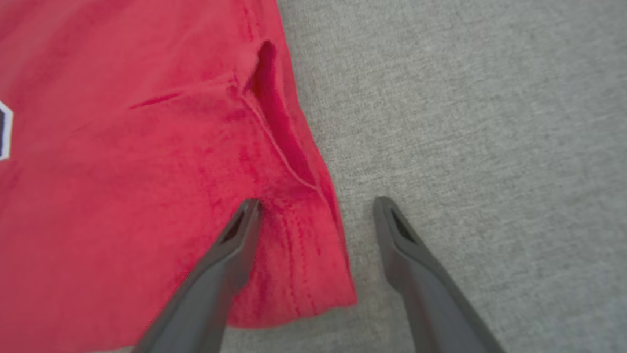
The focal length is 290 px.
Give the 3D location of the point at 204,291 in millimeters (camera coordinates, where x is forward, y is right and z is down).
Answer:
(67, -26, 28)

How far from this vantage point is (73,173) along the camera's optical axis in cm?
11.4

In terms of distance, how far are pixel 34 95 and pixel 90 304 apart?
11.2cm

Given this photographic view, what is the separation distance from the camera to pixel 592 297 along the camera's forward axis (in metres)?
0.08

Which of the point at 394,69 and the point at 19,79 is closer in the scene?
the point at 394,69

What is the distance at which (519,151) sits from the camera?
0.318ft

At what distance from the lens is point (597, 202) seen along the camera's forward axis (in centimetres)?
8.8

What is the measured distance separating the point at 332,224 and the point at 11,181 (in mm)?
142

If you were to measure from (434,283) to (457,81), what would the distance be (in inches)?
3.08

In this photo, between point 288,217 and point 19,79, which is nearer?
point 288,217

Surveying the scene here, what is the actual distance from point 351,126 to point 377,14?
0.183 feet

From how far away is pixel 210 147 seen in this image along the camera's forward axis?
111 millimetres

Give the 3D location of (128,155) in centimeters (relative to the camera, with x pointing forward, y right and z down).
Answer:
(11.2, -7.5, -0.8)

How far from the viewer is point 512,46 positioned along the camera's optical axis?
0.11 meters

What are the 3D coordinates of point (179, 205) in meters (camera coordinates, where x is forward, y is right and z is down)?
(0.106, -0.051, 0.011)

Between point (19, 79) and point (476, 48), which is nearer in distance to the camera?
point (476, 48)

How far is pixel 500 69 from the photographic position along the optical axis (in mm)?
108

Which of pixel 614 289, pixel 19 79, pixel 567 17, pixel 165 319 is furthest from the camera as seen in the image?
pixel 19 79

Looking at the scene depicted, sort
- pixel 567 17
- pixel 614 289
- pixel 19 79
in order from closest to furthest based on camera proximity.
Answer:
pixel 614 289
pixel 567 17
pixel 19 79

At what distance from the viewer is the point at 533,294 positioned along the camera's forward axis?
0.08 meters

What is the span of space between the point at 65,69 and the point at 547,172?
216 millimetres

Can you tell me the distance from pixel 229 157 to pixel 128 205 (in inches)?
1.73

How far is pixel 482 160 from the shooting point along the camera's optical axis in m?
0.10
